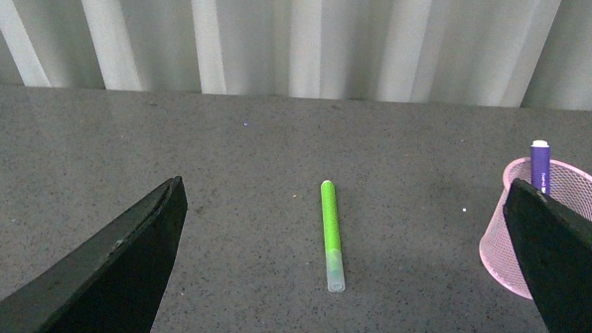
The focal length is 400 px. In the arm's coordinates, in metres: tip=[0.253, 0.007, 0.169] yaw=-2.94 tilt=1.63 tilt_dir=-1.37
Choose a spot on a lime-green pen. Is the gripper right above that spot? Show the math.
Lime-green pen: at (329, 202)
Spot straight below the gripper: below the picture
Gap right in the picture ≈ 0.026 m
Gap up in the picture ≈ 0.267 m
Picture right, in the arm's axes = (cos(yaw), sin(yaw)) = (cos(-2.94), sin(-2.94)) = (-0.980, -0.200)
Picture up, in the arm's axes = (-sin(yaw), cos(yaw)) = (0.200, -0.980)
Move = gap right × picture right + gap up × picture up = 0.026 × (-0.980, -0.200) + 0.267 × (0.200, -0.980) = (0.028, -0.267) m
Goal = tip + move = (0.253, 0.007) + (0.028, -0.267) = (0.281, -0.260) m
Distance to move = √(0.028² + (-0.267)²) = 0.268 m
Lined up (within 0.02 m)? 0.268 ≥ 0.02, so no
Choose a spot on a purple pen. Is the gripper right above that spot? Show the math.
Purple pen: at (540, 152)
Spot straight below the gripper: below the picture
Gap right in the picture ≈ 0.210 m
Gap up in the picture ≈ 0.219 m
Picture right, in the arm's axes = (cos(yaw), sin(yaw)) = (cos(-2.94), sin(-2.94)) = (-0.980, -0.200)
Picture up, in the arm's axes = (-sin(yaw), cos(yaw)) = (0.200, -0.980)
Move = gap right × picture right + gap up × picture up = 0.210 × (-0.980, -0.200) + 0.219 × (0.200, -0.980) = (-0.162, -0.257) m
Goal = tip + move = (0.253, 0.007) + (-0.162, -0.257) = (0.091, -0.250) m
Distance to move = √((-0.162)² + (-0.257)²) = 0.304 m
Lined up (within 0.02 m)? 0.304 ≥ 0.02, so no
